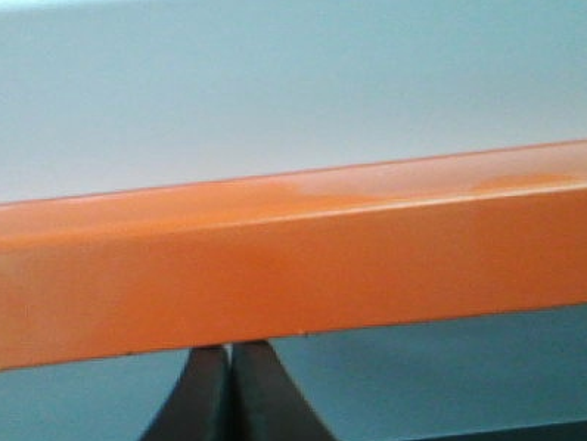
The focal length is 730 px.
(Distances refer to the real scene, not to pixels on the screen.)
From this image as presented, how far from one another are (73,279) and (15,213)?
15 millimetres

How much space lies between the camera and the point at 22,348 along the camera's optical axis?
0.108 m

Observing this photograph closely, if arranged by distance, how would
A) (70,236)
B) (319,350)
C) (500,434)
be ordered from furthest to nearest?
(500,434), (319,350), (70,236)

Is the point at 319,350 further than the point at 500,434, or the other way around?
the point at 500,434

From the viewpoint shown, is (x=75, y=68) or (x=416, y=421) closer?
(x=75, y=68)

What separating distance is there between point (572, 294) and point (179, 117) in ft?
0.219

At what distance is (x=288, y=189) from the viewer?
11.4 centimetres

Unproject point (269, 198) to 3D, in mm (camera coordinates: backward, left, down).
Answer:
(-112, 4, -3)

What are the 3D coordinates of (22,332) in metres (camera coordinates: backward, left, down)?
(-0.107, 0.041, 0.017)

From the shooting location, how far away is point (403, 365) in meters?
0.175

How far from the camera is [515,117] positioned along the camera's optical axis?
0.407 ft

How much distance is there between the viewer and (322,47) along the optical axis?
121mm

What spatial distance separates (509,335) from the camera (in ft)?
0.581

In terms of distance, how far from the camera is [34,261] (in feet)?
0.361

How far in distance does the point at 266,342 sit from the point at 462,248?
0.034 metres

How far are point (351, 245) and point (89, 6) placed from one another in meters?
0.058

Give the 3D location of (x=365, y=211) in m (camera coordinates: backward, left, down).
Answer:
(-0.114, -0.011, -0.001)

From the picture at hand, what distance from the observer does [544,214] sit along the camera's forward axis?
0.117m

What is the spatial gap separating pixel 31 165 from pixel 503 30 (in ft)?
0.272

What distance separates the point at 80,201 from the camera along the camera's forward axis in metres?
0.114

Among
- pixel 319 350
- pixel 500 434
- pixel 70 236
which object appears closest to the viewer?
pixel 70 236

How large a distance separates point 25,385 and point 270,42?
99 mm

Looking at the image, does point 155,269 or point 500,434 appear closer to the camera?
point 155,269
